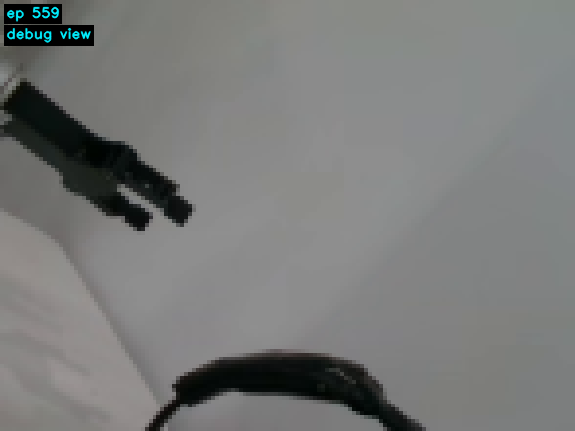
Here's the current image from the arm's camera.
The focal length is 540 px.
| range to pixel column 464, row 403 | 0.437 metres. |
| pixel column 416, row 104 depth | 0.580 metres. |
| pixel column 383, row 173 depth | 0.565 metres. |
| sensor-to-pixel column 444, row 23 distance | 0.603 metres. |
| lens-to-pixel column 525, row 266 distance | 0.458 metres. |
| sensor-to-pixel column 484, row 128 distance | 0.530 metres. |
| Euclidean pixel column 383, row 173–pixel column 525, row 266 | 0.170 metres. |
